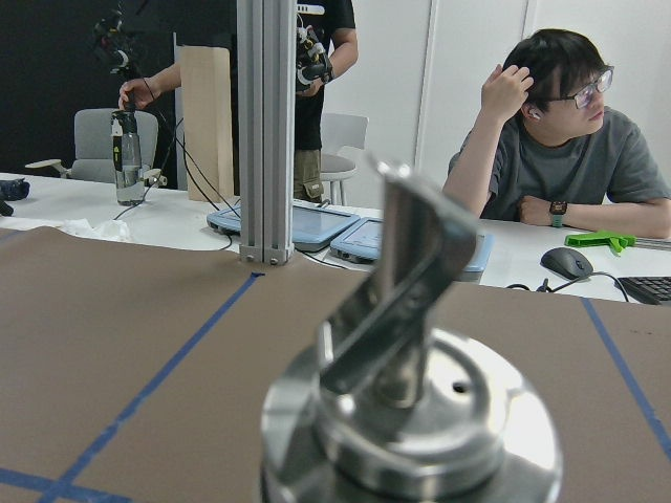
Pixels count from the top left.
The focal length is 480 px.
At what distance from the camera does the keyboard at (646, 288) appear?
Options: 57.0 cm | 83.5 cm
83.5 cm
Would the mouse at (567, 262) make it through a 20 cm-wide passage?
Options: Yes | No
Yes
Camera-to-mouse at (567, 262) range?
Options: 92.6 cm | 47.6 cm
92.6 cm
